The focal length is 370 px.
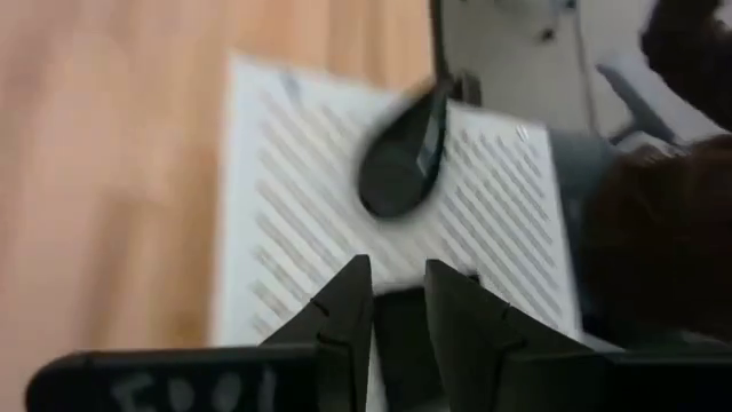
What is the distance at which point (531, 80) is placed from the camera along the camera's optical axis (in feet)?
6.169

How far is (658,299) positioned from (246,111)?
0.624 metres

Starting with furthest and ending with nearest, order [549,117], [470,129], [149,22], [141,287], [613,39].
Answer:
[613,39]
[549,117]
[149,22]
[141,287]
[470,129]

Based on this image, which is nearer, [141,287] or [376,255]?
[376,255]

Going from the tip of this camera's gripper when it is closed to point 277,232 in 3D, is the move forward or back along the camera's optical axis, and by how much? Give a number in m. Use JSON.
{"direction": "forward", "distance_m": 0.067}

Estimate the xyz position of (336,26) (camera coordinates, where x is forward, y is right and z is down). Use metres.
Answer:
(0.408, -0.036, -0.202)

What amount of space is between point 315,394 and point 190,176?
310mm

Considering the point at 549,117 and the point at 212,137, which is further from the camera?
the point at 549,117

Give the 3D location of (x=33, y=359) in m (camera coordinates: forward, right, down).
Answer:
(0.242, -0.221, 0.099)

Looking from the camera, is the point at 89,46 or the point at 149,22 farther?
the point at 149,22

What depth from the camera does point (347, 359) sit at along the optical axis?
0.057m

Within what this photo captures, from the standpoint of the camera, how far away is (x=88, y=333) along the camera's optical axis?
25.7 cm

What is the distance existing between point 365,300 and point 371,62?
387 millimetres

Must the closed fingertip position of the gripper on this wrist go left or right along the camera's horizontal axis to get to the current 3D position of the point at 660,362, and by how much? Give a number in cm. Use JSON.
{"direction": "right", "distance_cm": 1.9}

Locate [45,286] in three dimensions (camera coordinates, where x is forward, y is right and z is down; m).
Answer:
(0.252, -0.223, 0.053)

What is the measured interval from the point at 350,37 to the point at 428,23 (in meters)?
0.123

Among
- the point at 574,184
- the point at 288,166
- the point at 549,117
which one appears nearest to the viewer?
the point at 288,166

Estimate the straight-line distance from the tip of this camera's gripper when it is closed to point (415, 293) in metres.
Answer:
0.085

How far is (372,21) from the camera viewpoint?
0.433 m

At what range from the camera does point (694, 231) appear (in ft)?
1.623

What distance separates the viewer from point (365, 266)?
100mm

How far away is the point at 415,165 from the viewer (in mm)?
202

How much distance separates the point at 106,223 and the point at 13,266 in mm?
58

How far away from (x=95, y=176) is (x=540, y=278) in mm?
331

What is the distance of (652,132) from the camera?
31.60 inches

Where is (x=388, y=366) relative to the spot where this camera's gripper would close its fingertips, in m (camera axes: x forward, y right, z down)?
(0.063, -0.001, 0.054)

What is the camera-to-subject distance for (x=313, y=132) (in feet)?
0.645
